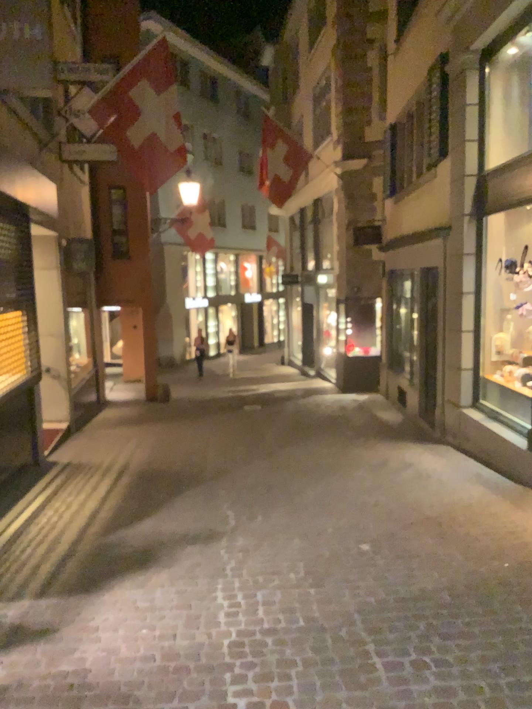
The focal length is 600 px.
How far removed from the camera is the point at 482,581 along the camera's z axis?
11.9 ft

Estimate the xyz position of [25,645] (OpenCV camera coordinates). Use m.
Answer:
(-1.21, 1.51, 3.01)

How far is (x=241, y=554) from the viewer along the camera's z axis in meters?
4.15

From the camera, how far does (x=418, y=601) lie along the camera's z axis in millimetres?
3395

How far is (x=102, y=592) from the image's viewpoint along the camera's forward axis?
358cm

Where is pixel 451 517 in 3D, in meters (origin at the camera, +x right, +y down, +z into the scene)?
(1.48, 1.35, 4.72)

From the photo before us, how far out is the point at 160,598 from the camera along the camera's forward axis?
349cm

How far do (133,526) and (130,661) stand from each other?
6.27 ft

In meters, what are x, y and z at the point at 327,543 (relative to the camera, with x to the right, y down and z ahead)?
(0.45, 1.42, 4.31)

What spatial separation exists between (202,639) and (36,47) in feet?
12.8

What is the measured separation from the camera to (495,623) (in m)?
3.13

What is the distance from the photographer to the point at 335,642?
3.00 metres

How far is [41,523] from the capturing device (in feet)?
15.7

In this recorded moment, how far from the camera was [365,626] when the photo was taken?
3145 mm
